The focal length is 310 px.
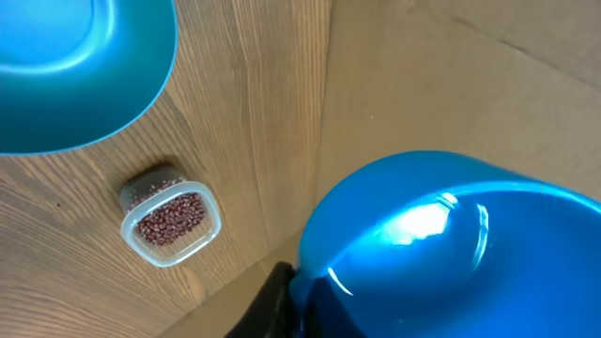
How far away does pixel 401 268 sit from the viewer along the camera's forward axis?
0.118 m

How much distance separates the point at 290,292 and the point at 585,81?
1.108 ft

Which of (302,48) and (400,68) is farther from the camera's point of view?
(302,48)

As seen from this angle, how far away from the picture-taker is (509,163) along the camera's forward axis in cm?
36.3

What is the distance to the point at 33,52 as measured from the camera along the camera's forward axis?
0.227m

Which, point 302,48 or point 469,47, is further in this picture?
point 302,48

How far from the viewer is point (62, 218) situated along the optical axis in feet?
1.233

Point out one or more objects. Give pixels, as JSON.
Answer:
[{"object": "clear plastic tub", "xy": [211, 223]}]

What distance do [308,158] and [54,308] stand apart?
0.521 m

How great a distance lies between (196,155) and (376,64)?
297mm

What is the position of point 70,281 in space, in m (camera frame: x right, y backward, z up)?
(-0.349, -0.456, -0.168)

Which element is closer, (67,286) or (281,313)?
(281,313)

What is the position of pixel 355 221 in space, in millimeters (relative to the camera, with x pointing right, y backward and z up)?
(15, -84, -14)

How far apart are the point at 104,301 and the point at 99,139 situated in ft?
1.496

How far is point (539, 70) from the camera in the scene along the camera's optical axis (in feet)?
0.957

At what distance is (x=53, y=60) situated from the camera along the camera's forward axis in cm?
23.7

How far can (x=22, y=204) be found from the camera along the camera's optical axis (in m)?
0.332

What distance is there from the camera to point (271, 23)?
0.395 meters
